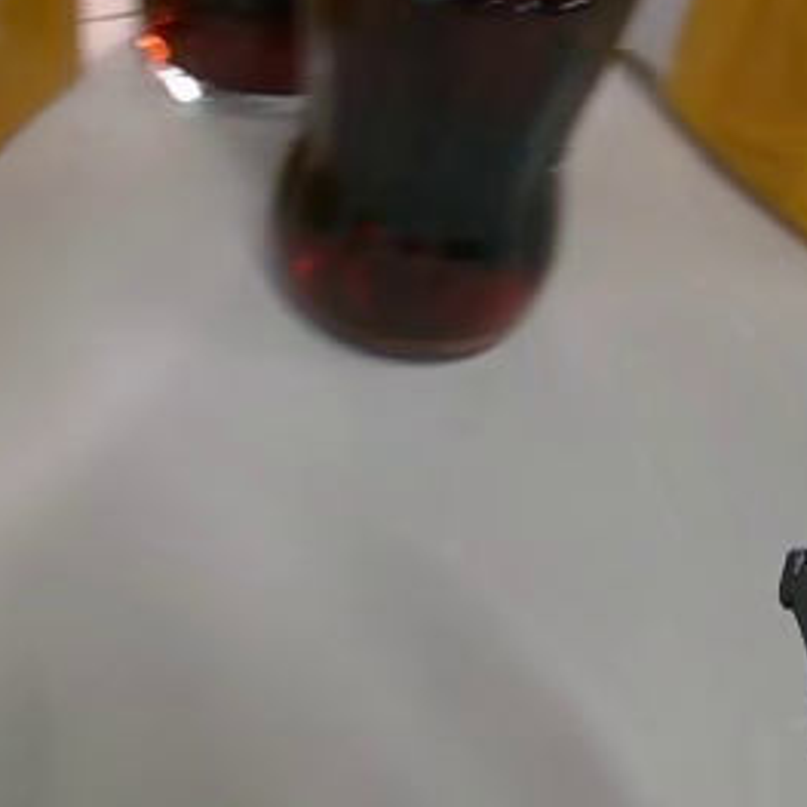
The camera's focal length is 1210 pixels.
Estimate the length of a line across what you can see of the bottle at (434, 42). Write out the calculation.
Real size ≈ 4.9 cm
Opposite edges: (308, 26), (606, 65)
Apparent size = √((606 − 308)² + (65 − 26)²) = 301 px
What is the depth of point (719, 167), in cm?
27.0
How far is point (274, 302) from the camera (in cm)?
23.2
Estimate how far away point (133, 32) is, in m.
0.288
